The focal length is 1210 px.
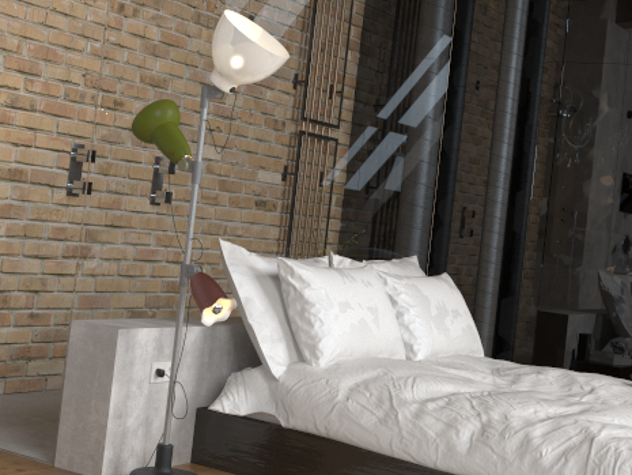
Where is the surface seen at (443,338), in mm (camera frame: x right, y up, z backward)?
(536, -421, -5166)

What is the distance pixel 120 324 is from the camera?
412 centimetres

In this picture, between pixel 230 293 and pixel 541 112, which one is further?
pixel 541 112

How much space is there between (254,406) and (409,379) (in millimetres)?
551

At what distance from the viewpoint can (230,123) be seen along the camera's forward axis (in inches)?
188

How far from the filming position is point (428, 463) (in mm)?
3931

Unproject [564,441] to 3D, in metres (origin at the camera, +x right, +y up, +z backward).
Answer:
(0.76, -0.62, -3.79)

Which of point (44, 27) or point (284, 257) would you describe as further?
point (44, 27)

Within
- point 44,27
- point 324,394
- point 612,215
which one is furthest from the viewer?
point 612,215

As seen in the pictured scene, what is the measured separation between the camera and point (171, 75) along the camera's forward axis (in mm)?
4401

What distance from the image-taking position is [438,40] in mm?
6344

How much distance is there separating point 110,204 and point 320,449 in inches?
43.5

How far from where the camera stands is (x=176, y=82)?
14.5ft

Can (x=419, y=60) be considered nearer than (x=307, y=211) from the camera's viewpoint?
No

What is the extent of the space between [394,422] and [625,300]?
3247mm

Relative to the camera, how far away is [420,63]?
6190 mm

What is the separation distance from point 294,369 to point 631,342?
315cm

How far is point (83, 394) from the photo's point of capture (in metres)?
4.03

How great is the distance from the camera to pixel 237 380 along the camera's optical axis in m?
4.34

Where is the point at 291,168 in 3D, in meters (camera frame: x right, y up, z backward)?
(-0.11, 0.30, -5.20)

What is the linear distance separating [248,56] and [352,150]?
1.90 m

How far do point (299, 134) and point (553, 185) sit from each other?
2.39m

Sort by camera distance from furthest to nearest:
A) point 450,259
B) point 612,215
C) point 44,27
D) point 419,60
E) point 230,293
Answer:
point 450,259, point 612,215, point 419,60, point 44,27, point 230,293
